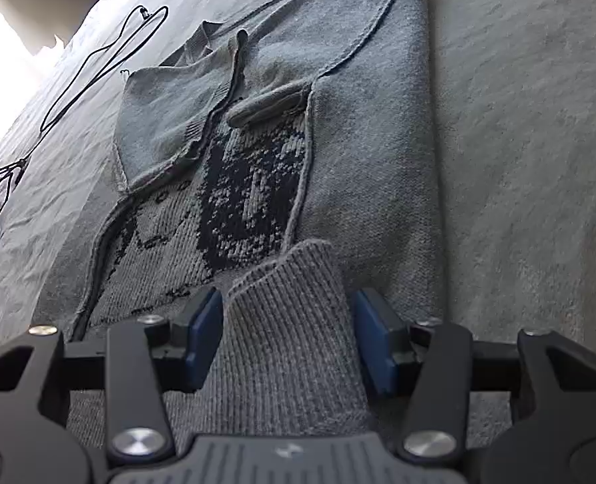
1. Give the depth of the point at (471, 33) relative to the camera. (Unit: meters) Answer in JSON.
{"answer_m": 0.225}
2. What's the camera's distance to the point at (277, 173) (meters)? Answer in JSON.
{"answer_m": 0.247}
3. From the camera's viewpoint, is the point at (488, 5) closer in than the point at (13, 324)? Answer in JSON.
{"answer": true}
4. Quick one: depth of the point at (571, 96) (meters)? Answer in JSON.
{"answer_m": 0.162}
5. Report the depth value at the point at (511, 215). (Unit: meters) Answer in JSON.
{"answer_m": 0.155}
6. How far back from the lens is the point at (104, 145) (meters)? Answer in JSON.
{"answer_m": 0.514}
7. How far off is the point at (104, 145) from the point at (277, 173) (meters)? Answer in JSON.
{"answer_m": 0.343}
